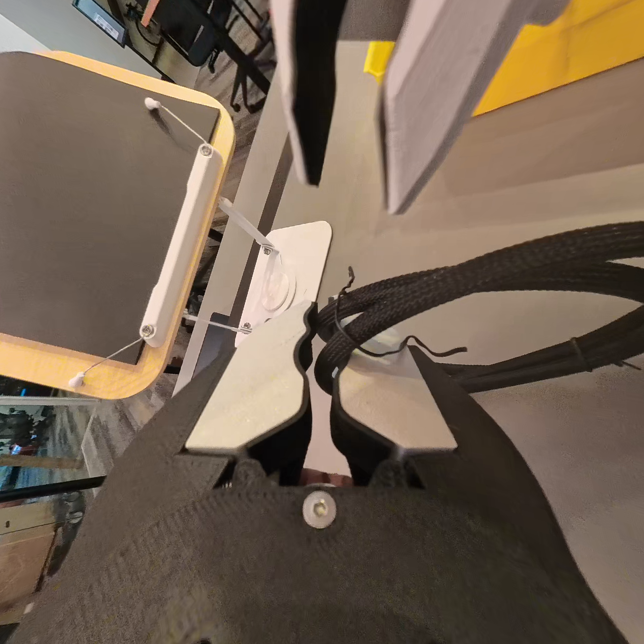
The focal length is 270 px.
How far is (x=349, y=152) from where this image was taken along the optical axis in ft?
1.319

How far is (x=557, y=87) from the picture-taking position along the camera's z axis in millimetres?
237

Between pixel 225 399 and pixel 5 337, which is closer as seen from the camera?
pixel 225 399

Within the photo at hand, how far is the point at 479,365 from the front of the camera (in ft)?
0.471

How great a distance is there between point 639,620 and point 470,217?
0.957 feet

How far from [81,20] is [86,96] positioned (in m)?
5.768

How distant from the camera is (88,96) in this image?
0.938 feet

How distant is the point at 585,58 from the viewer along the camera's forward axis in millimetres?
212

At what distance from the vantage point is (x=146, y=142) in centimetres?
28.5

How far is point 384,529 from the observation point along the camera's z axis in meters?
0.046

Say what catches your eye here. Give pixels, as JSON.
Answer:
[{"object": "switch", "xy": [379, 343]}]

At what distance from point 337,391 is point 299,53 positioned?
3.58 inches

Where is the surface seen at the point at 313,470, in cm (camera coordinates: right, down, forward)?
(-0.9, 17.1, 31.1)

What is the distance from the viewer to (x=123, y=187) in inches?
10.95

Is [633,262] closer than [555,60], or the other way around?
[633,262]

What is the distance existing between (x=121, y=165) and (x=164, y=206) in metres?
0.063

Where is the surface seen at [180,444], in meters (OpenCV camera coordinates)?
(-0.033, 0.029, 0.064)

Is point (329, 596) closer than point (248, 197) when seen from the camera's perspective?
Yes
